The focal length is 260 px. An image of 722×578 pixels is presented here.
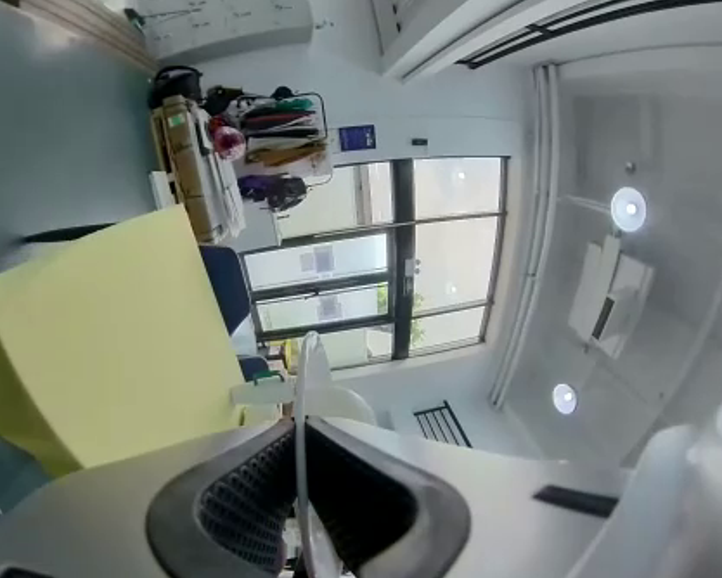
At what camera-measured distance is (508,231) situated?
4.36 metres

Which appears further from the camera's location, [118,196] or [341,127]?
[341,127]

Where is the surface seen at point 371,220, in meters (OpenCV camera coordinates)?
(0.167, -0.986, 3.789)

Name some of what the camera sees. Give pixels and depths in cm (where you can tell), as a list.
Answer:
- yellow table (92,343): 24.1 cm
- plate (302,461)

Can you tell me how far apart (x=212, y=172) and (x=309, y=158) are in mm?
1146

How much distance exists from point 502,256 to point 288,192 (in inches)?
151.98

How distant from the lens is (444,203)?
3.95 metres

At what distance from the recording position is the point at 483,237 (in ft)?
14.53

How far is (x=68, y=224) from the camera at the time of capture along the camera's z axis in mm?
688

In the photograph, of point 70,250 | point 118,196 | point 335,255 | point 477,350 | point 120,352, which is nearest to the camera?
point 70,250

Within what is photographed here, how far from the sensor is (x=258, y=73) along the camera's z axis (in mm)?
2352

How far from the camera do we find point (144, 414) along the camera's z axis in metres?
0.33

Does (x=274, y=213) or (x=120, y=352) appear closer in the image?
(x=120, y=352)

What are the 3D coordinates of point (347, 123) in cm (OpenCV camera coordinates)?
(-8.9, -198.7, 288.5)

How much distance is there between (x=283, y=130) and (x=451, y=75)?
7.898 feet

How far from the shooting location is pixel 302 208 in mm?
3430

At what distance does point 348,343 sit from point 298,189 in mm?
2856

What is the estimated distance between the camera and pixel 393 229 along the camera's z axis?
12.786ft
